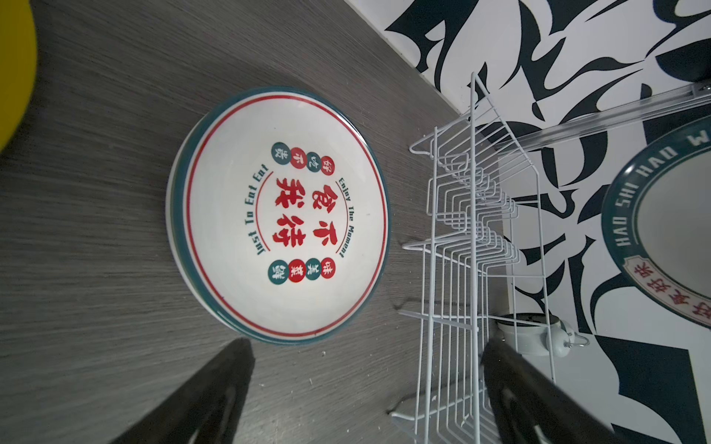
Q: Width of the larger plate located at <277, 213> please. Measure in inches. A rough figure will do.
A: I'd put it at 8 in.
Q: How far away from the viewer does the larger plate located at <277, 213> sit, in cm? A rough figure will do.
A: About 22 cm.
